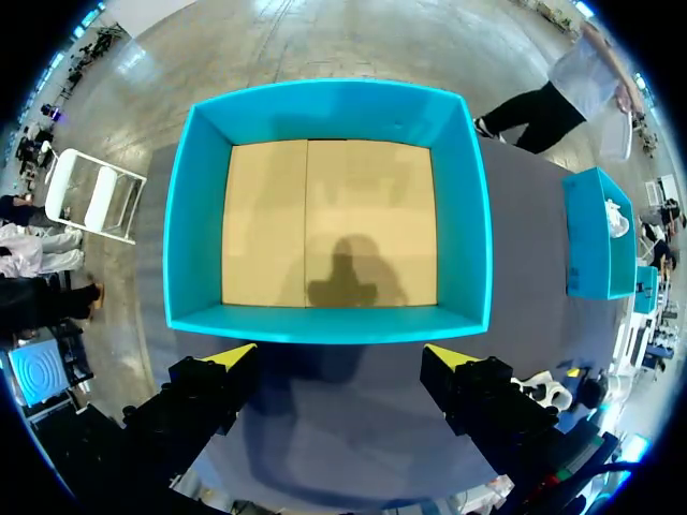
From the camera, how far is the point at (298, 361), in inches?
=> 13.6
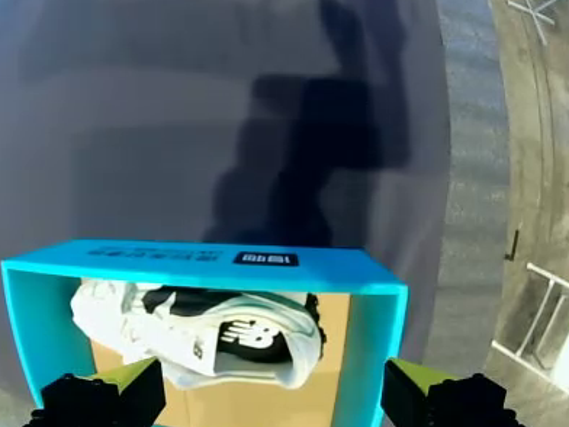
From the camera, how far is the point at (250, 257), in inches?
=> 10.8
